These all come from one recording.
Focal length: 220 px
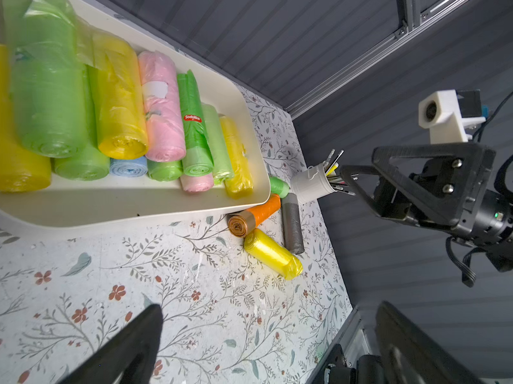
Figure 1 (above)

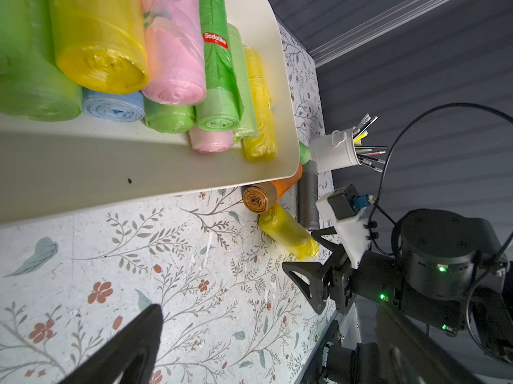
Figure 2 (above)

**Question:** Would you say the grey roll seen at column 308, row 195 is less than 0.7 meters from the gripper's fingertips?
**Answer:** Yes

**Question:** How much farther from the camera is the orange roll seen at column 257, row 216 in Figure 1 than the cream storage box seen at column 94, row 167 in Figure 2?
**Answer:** 0.243 meters

